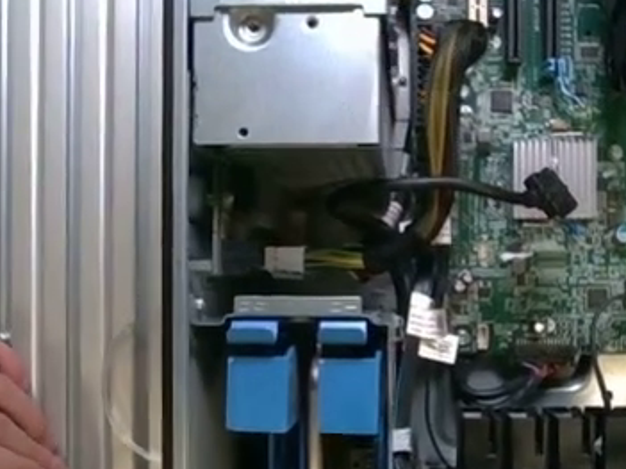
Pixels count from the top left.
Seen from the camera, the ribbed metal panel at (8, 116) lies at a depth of four hundred forty-four millimetres.
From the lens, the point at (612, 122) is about three hundred sixty-nine millimetres away.
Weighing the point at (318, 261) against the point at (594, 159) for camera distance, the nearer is the point at (318, 261).
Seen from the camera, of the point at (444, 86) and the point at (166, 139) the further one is the point at (444, 86).
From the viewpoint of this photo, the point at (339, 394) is two hundred forty-two millimetres away.
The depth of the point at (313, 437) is two hundred forty-nine millimetres.
